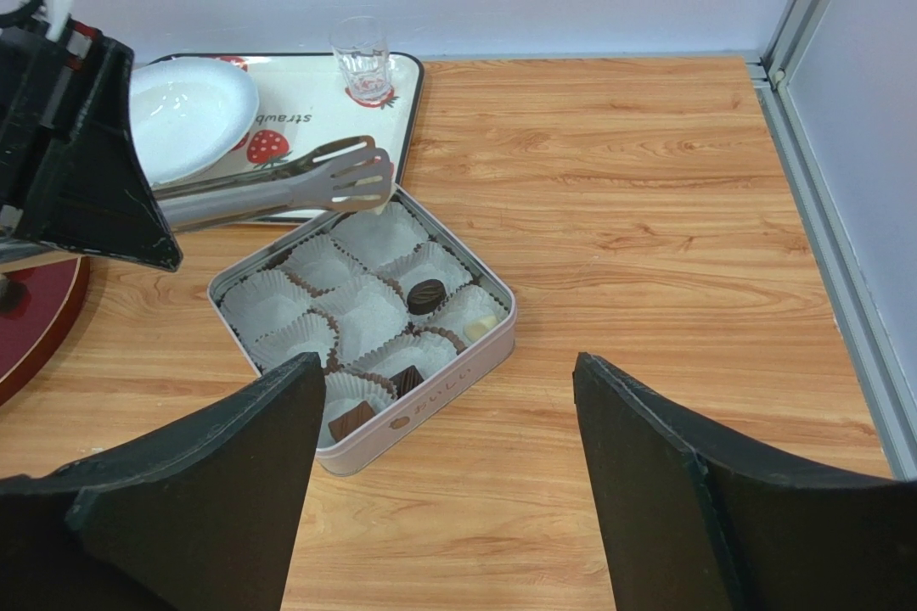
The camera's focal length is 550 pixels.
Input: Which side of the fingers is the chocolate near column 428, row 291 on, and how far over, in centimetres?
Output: Left 1.7 cm.
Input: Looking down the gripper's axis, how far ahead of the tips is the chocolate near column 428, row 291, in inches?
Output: 8.4 in.
